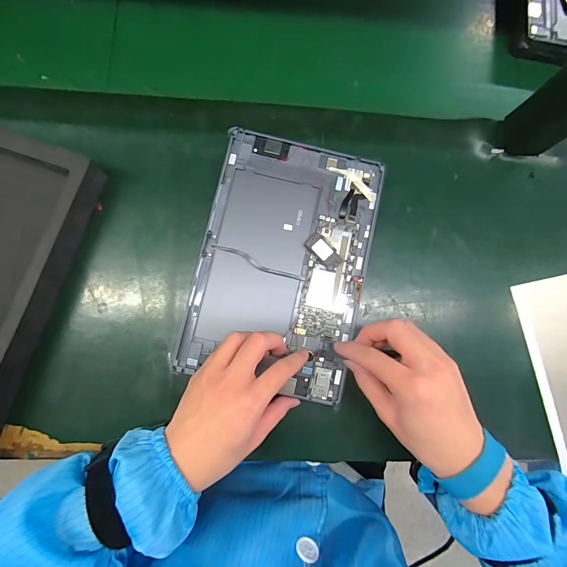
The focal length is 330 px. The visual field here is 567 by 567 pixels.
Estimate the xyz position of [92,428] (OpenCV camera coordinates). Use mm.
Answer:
(-192, 145, 329)

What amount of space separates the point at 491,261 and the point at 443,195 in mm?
92

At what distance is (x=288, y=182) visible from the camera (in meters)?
0.347

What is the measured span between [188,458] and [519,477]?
25.2cm

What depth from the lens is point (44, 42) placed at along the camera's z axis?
1.239ft

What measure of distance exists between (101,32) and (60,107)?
0.382 feet

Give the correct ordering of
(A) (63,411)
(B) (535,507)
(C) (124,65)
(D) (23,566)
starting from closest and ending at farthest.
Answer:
1. (D) (23,566)
2. (B) (535,507)
3. (A) (63,411)
4. (C) (124,65)

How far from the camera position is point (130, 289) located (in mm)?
344

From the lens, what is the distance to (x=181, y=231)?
0.359m

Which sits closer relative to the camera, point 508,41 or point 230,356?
point 230,356

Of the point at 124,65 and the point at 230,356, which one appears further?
the point at 124,65

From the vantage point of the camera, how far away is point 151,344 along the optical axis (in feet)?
1.124

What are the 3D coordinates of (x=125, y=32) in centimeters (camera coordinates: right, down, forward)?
(-18.9, -30.0, 39.1)

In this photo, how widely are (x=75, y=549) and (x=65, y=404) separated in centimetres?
14.5

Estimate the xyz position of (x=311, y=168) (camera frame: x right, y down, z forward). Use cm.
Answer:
(2.9, -12.2, 34.8)

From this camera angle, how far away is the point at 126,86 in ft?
1.274

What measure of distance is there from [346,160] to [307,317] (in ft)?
0.565

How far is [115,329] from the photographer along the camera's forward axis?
0.340 meters

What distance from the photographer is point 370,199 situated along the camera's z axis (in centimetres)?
34.7

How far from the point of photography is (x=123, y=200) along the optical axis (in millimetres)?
354

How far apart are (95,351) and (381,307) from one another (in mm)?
305

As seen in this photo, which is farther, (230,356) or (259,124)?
(259,124)

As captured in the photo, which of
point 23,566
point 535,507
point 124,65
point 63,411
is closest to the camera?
point 23,566
